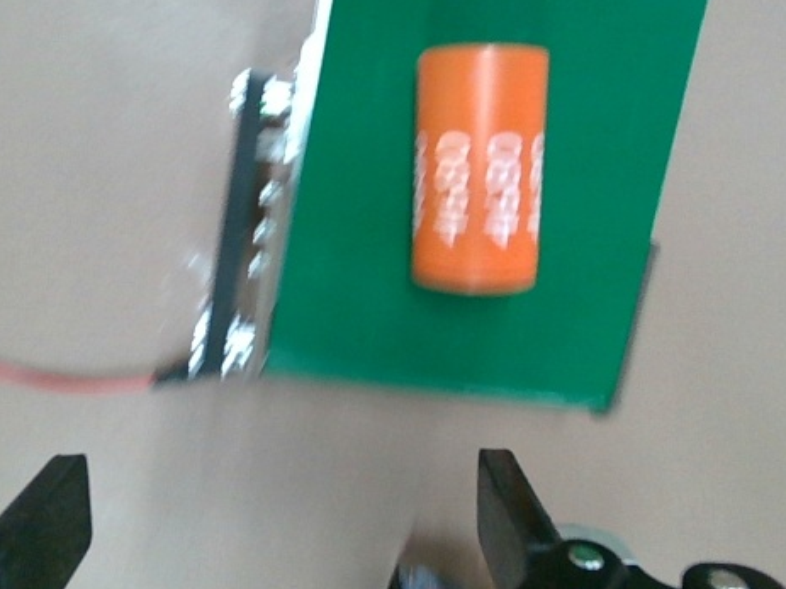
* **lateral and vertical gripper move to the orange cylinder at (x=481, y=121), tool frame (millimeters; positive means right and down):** +63, -90
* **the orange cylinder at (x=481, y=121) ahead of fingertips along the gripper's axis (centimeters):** 7.2
